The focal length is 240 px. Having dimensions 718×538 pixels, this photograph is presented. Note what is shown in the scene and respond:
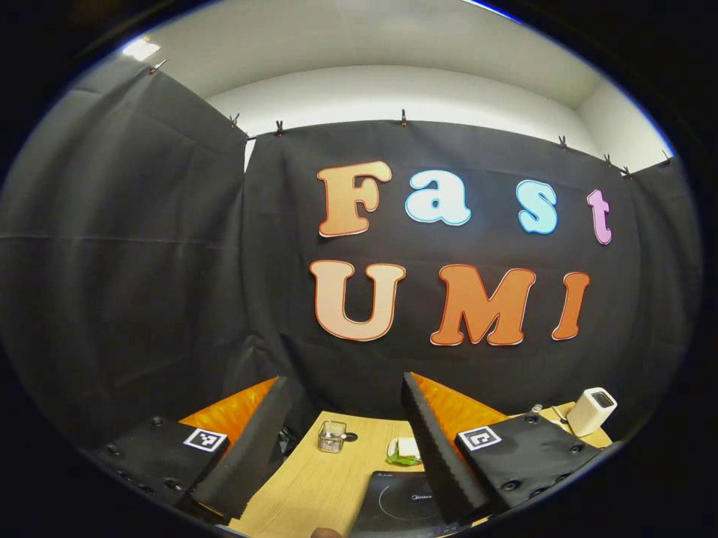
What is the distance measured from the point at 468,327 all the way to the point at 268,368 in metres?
0.789

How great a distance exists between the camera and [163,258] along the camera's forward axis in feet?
1.577

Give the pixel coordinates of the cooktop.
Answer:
(399, 501)

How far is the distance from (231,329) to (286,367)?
0.287 meters

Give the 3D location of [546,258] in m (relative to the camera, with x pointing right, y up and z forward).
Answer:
(0.683, 0.045, 0.673)

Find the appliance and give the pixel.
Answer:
(593, 411)

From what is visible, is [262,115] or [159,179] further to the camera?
[262,115]

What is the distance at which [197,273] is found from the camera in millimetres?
618

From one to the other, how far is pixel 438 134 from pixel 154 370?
4.217 feet

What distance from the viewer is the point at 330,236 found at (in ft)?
2.704

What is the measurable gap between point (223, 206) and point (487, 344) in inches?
43.54

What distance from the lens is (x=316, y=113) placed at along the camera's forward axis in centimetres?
88.6

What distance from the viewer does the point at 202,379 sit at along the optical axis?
0.572 meters

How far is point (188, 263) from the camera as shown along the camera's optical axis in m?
0.579

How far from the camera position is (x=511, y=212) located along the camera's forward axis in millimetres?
696

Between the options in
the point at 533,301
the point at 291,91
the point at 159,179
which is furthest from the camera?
the point at 291,91

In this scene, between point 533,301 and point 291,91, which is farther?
point 291,91

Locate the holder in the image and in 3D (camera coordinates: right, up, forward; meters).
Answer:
(331, 436), at (-0.070, -0.565, 0.545)

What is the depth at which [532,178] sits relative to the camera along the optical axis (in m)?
0.674

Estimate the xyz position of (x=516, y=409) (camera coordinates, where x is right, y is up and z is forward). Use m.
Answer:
(0.658, -0.644, 0.651)
